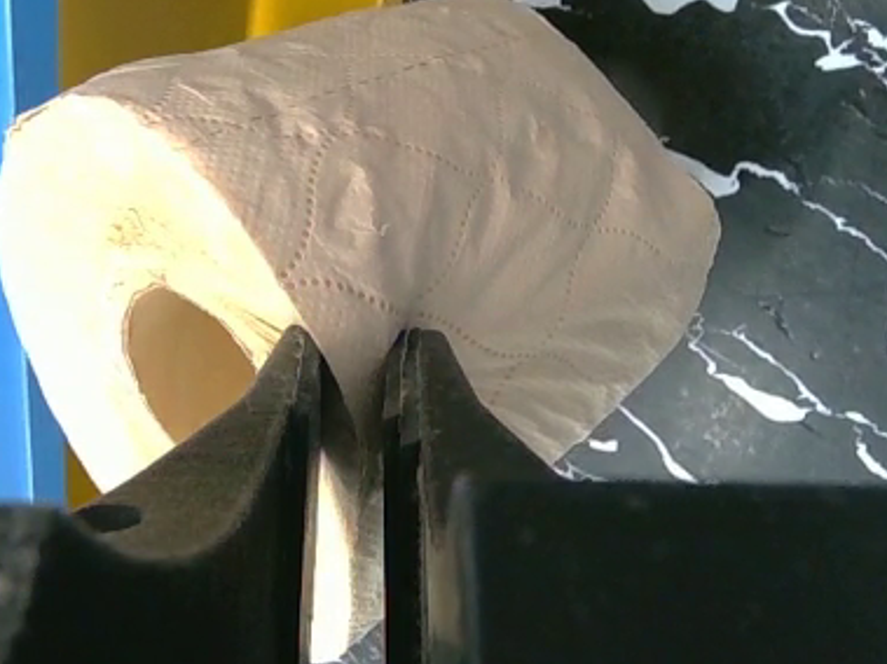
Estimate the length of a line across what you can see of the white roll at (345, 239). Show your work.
Actual size ≈ 13.7 cm
Edge pixels: (88, 469), (567, 42)
Size in pixels = √((567 − 88)² + (469 − 42)²) = 642 px
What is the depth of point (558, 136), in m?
0.173
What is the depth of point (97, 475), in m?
0.201
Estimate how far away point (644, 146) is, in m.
0.194
